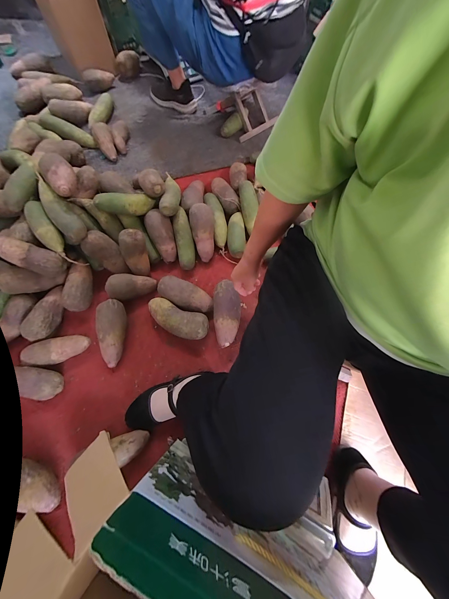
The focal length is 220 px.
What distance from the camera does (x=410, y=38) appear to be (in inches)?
4.62

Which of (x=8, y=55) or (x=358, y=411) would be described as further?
(x=8, y=55)

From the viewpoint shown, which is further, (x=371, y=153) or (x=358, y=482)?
(x=358, y=482)

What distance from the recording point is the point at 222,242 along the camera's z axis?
74.5 centimetres

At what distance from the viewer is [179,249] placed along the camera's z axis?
70.6cm

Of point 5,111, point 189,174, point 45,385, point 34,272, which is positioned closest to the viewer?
point 45,385

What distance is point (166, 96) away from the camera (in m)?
1.025

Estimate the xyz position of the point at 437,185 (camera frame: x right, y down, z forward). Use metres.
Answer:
(0.126, -0.068, 0.132)

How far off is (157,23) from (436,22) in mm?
1165

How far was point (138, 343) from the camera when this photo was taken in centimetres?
64.2

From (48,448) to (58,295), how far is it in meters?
0.389

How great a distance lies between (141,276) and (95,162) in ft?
2.005

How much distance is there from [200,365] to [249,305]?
23.3 centimetres

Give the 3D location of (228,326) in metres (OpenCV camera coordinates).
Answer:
(0.010, 0.071, 0.594)

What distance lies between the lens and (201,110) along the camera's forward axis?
1045mm

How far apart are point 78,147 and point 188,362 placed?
0.930 metres

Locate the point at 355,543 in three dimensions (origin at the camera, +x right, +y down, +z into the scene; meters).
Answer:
(0.263, 0.489, 0.447)

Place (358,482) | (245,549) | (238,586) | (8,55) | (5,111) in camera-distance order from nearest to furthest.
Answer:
(238,586)
(245,549)
(358,482)
(5,111)
(8,55)

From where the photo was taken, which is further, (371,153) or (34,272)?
(34,272)

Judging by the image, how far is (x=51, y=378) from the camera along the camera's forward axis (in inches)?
21.91

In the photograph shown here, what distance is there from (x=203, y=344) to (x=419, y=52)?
605mm

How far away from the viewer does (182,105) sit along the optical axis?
1017 millimetres

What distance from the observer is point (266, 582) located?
0.190 metres
